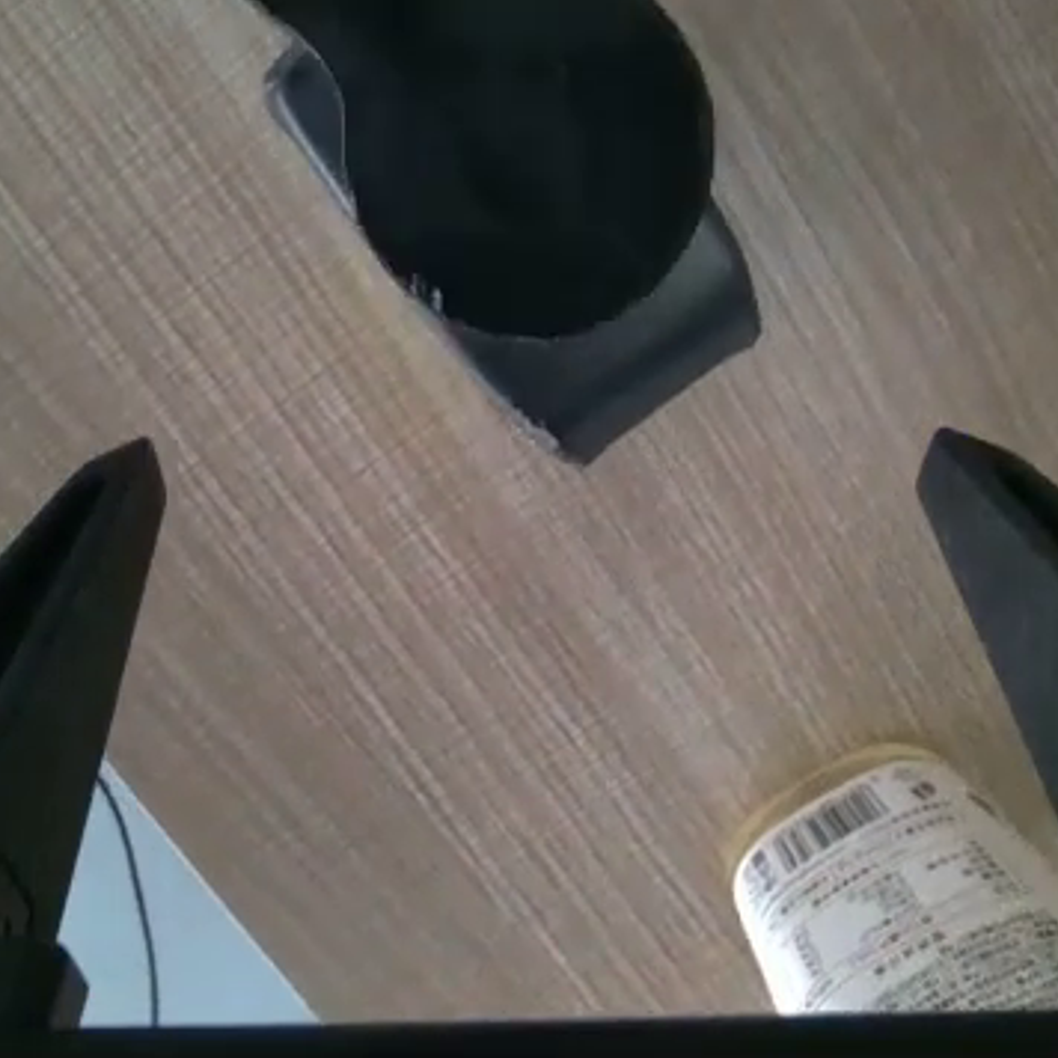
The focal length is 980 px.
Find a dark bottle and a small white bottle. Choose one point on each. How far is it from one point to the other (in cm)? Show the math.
Dark bottle: at (524, 167), depth ≈ 8.4 cm
Small white bottle: at (940, 910), depth ≈ 17.0 cm
Offset across the image ≈ 12.7 cm
Depth offset = 17.0 - 8.4 = 8.6 cm
Distance = √(offset across the image² + depth offset²) = √(12.7² + 8.6²) = 15.3 cm
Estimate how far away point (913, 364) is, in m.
0.21
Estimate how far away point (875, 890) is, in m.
0.18
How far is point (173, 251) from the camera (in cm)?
21.1
